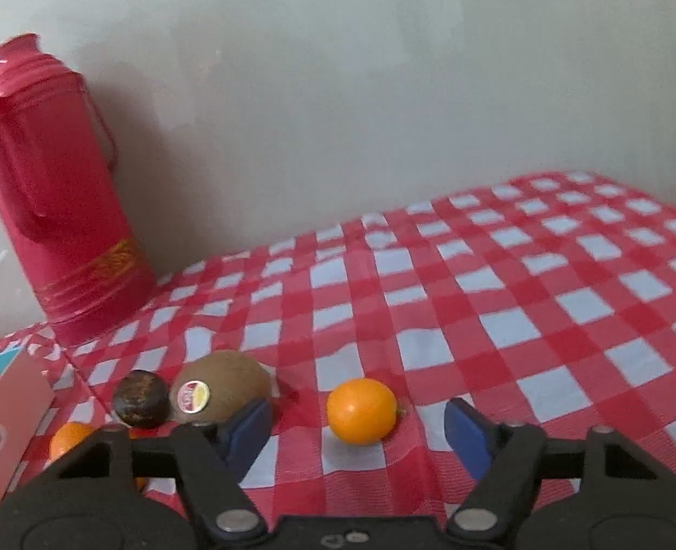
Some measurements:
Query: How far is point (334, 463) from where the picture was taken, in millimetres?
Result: I'd say 174 millimetres.
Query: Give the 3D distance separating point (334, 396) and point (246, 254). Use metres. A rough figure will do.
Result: About 0.31 metres, straight-line.
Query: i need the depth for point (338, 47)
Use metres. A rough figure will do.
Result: It's roughly 0.41 metres from the lens.
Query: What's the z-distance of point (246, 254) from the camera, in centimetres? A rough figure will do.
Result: Estimated at 46 centimetres.
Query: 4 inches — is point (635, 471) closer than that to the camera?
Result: yes
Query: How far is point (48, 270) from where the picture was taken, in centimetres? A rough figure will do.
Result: Maybe 35 centimetres.
